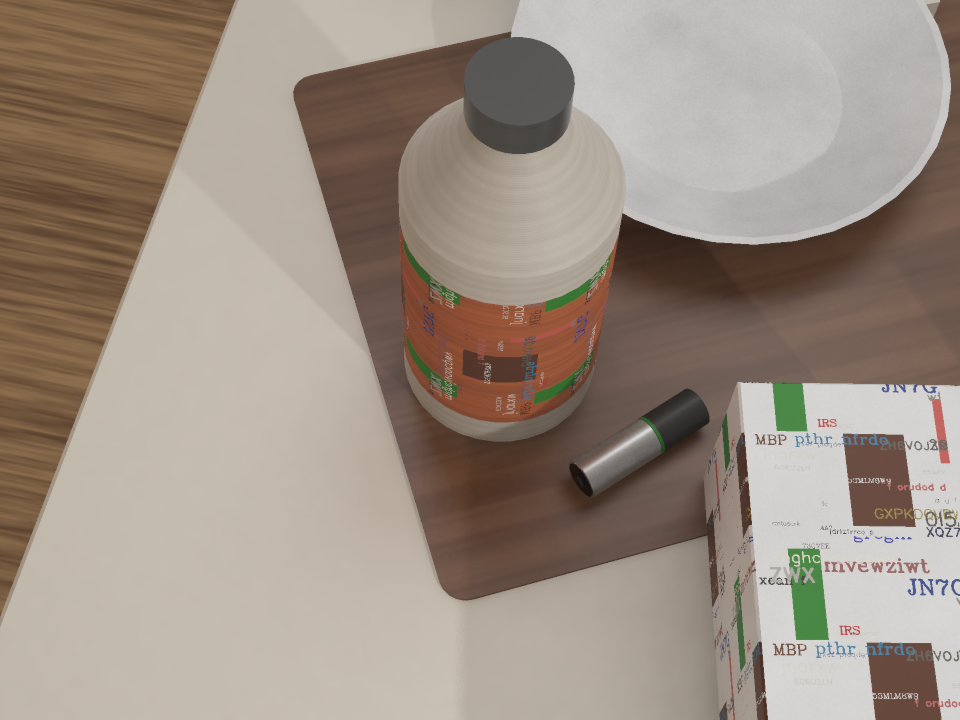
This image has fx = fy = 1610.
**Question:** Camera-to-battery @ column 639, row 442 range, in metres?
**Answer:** I'd say 0.541 meters.

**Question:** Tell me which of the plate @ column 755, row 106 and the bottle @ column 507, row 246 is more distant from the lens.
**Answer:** The plate is deeper.

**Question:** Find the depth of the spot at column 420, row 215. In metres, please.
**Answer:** Estimated at 0.465 meters.

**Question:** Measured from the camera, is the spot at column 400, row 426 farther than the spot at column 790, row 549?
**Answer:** Yes.

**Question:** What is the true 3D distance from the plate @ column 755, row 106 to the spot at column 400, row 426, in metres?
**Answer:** It comes to 0.192 meters.

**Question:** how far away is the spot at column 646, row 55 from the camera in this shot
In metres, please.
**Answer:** About 0.633 meters from the camera.

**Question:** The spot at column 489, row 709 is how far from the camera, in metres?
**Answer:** Close to 0.512 meters.

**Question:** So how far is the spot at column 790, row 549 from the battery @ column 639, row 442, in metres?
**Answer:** Roughly 0.091 meters.

